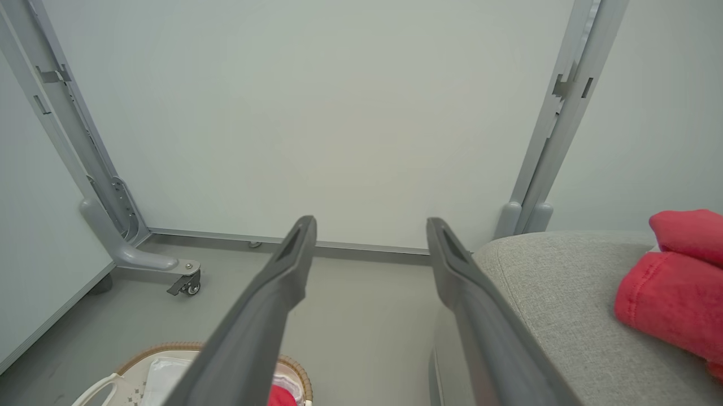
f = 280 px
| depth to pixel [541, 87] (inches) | 19 |
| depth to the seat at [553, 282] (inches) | 11 |
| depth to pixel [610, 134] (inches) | 20 |
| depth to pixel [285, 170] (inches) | 24 |
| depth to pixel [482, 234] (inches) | 26 |
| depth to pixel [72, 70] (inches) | 21 |
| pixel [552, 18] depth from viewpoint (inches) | 17 |
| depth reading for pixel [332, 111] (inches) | 21 |
